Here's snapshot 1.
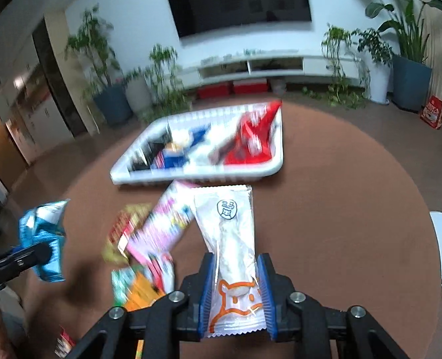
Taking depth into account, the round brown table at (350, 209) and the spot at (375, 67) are 6.3 ft apart.
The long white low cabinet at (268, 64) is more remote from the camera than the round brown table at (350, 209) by 5.2 ft.
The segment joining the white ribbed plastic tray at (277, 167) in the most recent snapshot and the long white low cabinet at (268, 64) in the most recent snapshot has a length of 6.4 ft.
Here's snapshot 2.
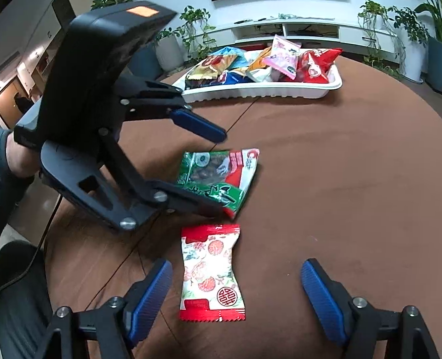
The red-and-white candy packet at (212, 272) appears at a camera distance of 0.4 ft.
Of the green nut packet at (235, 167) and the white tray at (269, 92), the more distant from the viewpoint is the white tray.
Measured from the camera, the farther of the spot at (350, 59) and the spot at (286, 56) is the spot at (350, 59).
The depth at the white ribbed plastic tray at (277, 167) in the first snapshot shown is 0.8 ft.
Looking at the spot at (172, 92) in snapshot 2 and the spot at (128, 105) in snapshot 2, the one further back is the spot at (172, 92) in snapshot 2.
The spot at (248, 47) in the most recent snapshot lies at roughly 5.7 ft from the camera.
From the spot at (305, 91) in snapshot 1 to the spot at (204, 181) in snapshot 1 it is 6.1 ft.
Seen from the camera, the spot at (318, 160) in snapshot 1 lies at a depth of 0.9 ft.
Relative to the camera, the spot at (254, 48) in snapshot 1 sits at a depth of 5.8 ft.
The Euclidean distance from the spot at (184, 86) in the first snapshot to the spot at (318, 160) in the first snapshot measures 6.5 ft.
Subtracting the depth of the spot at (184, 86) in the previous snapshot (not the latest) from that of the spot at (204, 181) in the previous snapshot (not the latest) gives -5.4 ft.
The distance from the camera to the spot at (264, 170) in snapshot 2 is 0.6 ft.
